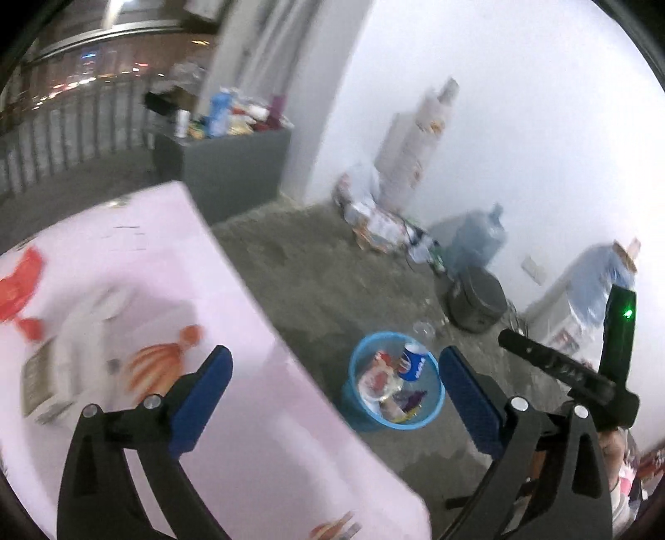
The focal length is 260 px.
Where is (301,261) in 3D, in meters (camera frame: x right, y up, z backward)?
(-0.120, 0.075, -1.016)

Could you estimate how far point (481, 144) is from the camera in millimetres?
1060

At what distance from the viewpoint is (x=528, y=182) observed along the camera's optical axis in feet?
3.275

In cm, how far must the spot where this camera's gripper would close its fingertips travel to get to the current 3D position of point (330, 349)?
66.8

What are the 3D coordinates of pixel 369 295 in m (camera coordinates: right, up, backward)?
(0.149, -0.061, -0.998)

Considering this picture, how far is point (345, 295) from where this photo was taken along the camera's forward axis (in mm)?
955

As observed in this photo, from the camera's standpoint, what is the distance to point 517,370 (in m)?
0.968

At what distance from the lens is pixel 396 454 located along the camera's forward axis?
22.81 inches

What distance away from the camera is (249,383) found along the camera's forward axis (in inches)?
7.60

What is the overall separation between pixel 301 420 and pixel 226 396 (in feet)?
0.209

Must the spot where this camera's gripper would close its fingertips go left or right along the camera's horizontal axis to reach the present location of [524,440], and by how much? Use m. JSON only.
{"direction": "right", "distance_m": 0.053}

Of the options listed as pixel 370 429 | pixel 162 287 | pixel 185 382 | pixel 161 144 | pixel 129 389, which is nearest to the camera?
pixel 185 382

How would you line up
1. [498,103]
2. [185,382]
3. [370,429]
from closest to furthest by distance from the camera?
[185,382] < [370,429] < [498,103]

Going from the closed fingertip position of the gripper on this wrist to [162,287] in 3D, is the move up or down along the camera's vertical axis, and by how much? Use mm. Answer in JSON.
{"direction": "up", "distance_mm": 27}

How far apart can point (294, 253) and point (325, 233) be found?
0.763 ft

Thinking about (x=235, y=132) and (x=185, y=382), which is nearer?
(x=185, y=382)

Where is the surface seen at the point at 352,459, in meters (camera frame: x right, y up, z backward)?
(0.017, -0.148, -0.172)

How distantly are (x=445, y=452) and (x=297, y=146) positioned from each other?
1435mm

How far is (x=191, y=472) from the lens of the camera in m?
0.124

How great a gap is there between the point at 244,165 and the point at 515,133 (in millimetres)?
1354

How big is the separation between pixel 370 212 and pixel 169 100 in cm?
140.8

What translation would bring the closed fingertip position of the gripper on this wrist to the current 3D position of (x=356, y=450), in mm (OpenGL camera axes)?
(21, -109, -50)

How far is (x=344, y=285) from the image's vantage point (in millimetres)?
991

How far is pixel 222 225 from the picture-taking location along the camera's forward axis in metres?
1.022

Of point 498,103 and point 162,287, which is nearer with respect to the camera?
point 162,287

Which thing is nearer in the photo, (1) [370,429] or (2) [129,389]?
(2) [129,389]

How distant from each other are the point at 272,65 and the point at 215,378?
1.439 meters
